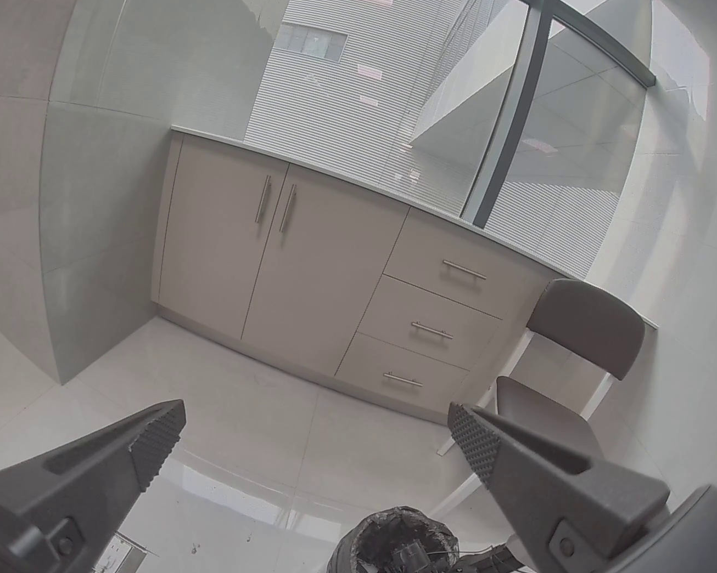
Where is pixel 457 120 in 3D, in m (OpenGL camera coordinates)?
(0.481, 0.754, -1.180)

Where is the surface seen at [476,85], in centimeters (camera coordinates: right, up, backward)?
(56.7, 88.7, -108.0)

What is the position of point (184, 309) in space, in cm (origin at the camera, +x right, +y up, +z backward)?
(-65.9, -9.7, -95.5)

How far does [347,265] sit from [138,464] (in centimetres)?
82.4

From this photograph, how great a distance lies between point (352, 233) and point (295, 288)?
25.8 centimetres

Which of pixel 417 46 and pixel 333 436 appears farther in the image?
pixel 417 46

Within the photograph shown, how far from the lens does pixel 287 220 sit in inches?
32.42

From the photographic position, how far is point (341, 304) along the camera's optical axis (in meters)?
0.925

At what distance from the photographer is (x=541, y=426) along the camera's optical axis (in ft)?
2.093

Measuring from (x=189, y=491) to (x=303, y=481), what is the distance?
1.060ft

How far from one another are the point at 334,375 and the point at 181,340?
24.51 inches

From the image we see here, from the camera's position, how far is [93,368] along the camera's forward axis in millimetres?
668

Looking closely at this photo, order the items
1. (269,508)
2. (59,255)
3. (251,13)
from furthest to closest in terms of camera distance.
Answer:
(251,13) > (269,508) > (59,255)

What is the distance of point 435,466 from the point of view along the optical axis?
971mm

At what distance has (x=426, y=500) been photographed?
821mm

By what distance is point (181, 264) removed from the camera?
2.898 ft

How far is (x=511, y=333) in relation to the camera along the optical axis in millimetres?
951

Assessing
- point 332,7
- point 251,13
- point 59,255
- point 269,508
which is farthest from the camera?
point 332,7

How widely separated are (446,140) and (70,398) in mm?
1755

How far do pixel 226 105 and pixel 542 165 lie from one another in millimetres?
1438

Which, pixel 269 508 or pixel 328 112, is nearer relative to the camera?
pixel 269 508

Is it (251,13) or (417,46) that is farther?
(417,46)

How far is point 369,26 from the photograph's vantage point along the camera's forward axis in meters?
1.008
